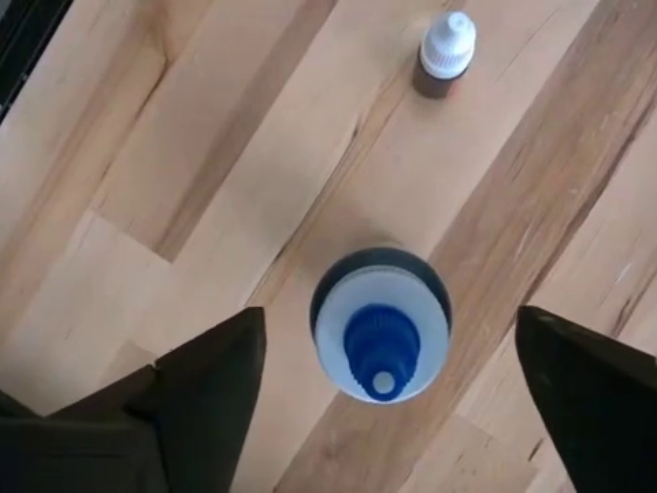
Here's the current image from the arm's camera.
camera range to point (234, 128):
7.3 inches.
camera distance point (181, 155) minus point (225, 464):
4.2 inches.
estimated 3D distance, point (138, 207) to the blue-capped bottle at (381, 341):
5.8 inches.
depth at the blue-capped bottle at (381, 341):
3.1 inches.
sensor-to-point (323, 114) distance:
7.1 inches.
point (91, 117) depth value:
7.5 inches.
spatial distance point (323, 114) to point (225, 464):
5.4 inches.
